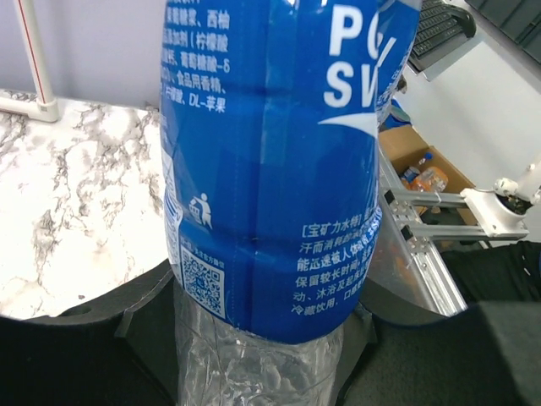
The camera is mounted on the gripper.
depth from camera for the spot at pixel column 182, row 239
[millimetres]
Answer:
75 mm.
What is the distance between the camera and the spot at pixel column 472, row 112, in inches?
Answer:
66.4 in.
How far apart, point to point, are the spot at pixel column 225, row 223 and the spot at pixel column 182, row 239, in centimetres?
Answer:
1.5 cm.
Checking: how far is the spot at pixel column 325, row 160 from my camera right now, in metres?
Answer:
0.061 m.
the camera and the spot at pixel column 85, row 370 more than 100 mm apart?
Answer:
No.
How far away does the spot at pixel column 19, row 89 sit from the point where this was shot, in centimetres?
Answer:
72.9 cm.
